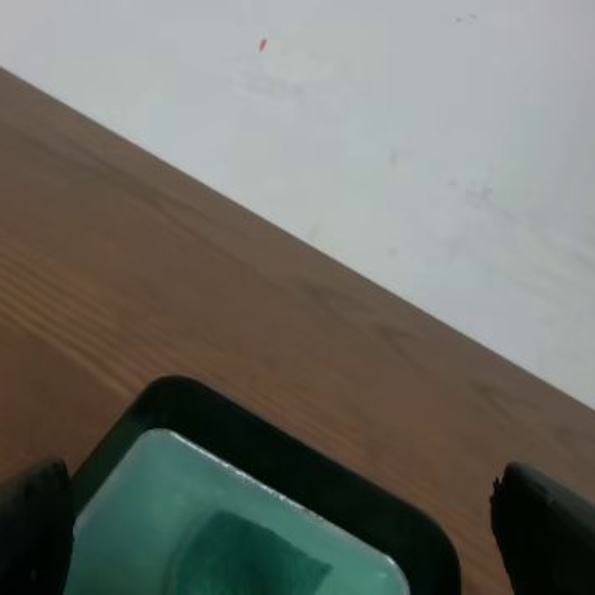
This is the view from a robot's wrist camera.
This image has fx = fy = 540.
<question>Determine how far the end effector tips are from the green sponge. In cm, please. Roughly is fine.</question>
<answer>Around 16 centimetres, I'd say.</answer>
